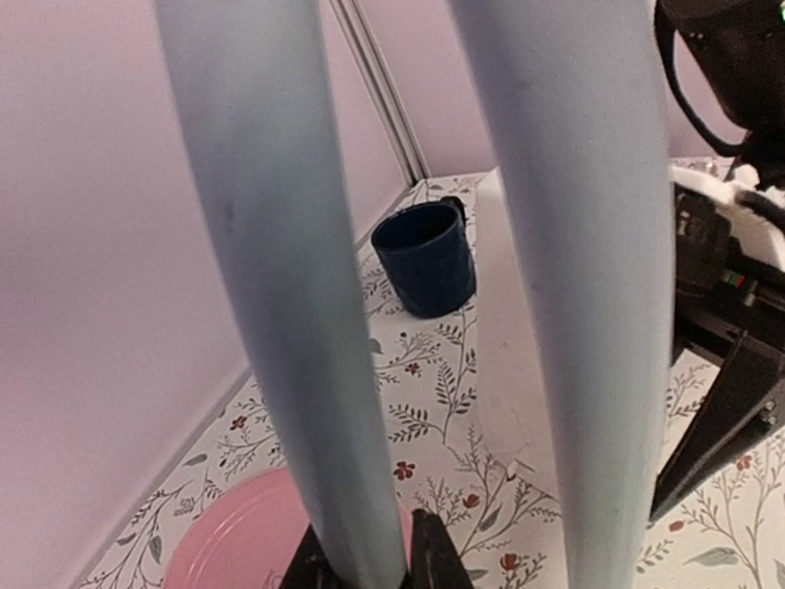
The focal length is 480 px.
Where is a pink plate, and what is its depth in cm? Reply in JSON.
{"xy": [233, 556], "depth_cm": 31.0}
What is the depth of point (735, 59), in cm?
12.0
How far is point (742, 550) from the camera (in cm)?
18.4
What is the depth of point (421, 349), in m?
0.437
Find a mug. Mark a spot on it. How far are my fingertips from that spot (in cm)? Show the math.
Where the fingertips would meet: pixel (376, 535), depth ≈ 9.4 cm
Mug: pixel (442, 278), depth ≈ 44.1 cm
Forward = object depth − fingertip depth = 44.1 − 9.4 = 34.7 cm
Right of the fingertips ≈ 6.3 cm
Down from the fingertips ≈ -6.6 cm
Straight-line distance = √(forward² + right² + down²) = √(34.7² + 6.3² + (-6.6)²) = 35.9 cm
